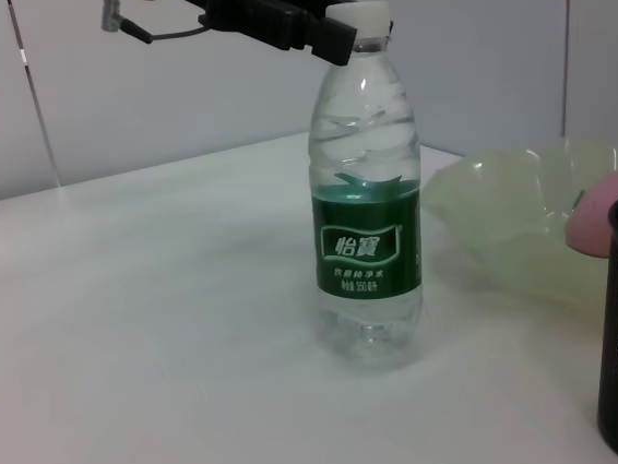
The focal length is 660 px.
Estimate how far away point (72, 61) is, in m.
0.79
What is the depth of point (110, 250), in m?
0.60
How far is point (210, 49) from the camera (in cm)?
85.2
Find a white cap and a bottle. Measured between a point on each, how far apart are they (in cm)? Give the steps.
White cap: pixel (369, 16), depth ≈ 33.1 cm
Bottle: pixel (365, 145), depth ≈ 34.1 cm
Gap in the image plane ≈ 6.3 cm
Depth gap = 34.1 - 33.1 = 1.0 cm
Distance = √(gap in the image plane² + depth gap²) = √(6.3² + 1.0²) = 6.4 cm
